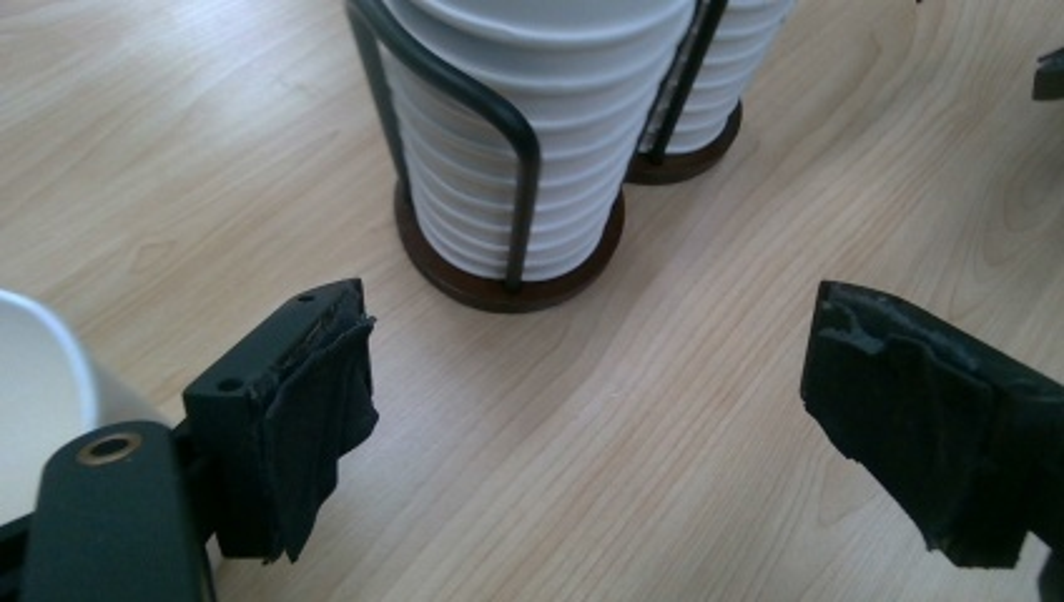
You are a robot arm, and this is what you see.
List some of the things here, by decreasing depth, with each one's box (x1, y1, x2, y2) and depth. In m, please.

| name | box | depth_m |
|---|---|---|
| white paper cup stack | [640, 0, 795, 156] | 0.211 |
| white paper cup stack | [384, 0, 695, 281] | 0.132 |

